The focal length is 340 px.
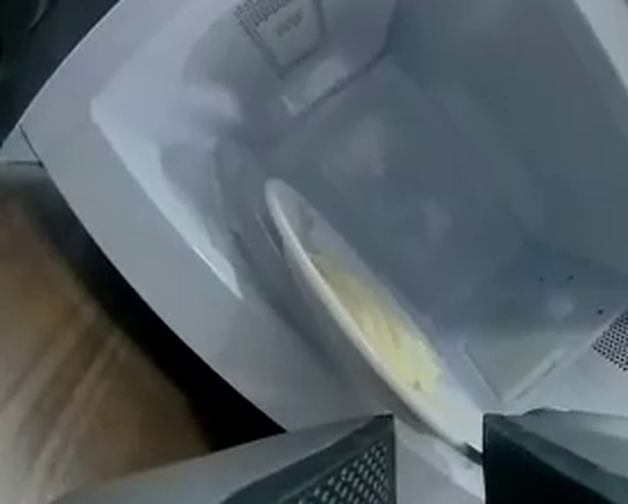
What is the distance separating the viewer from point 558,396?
17.4 centimetres

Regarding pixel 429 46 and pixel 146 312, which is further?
pixel 429 46

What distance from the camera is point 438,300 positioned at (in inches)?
15.01

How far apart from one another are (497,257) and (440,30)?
255 millimetres

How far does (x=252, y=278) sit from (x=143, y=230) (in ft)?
0.149

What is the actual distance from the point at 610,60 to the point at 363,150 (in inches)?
10.99

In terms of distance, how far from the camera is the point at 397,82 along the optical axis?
1.090 ft

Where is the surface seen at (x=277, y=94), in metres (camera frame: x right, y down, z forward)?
(-0.039, -0.143, 0.311)

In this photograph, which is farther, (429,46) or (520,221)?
(520,221)

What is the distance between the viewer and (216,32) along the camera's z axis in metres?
0.176

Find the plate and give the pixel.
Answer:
(357, 309)

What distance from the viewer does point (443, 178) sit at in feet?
1.158

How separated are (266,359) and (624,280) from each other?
0.248 meters

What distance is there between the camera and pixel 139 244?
0.130m

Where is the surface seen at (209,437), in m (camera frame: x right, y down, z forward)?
(-0.044, 0.070, 0.132)

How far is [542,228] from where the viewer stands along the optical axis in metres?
0.290

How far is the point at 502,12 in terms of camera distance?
13.4 centimetres

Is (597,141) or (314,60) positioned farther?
(314,60)
